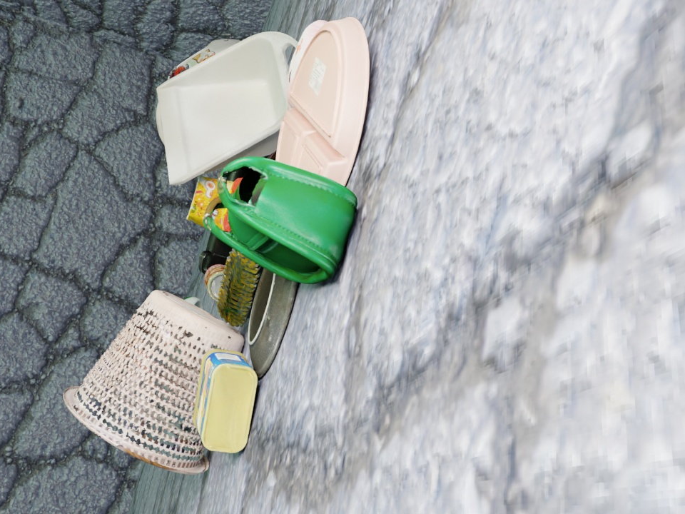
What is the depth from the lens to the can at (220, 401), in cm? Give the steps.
Opposite edges: (232, 350), (216, 451)
Actual size across the line of sight ≈ 11.6 cm
Size in pixels = √((232 - 216)² + (451 - 350)²) = 102 px
Focal length ≈ 650 px
Depth = focal length × actual size / size in pixels = 650 × 11.6 / 102 = 73.9 cm
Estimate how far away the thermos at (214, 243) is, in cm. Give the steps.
Opposite edges: (246, 173), (201, 272)
Actual size across the line of sight ≈ 22.4 cm
Size in pixels = √((246 - 201)² + (272 - 173)²) = 109 px
Depth = focal length × actual size / size in pixels = 650 × 22.4 / 109 = 133.6 cm
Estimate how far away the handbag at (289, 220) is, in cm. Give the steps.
Opposite edges: (216, 190), (347, 241)
Actual size across the line of sight ≈ 11.9 cm
Size in pixels = √((347 - 216)² + (241 - 190)²) = 141 px
Depth = focal length × actual size / size in pixels = 650 × 11.9 / 141 = 54.9 cm
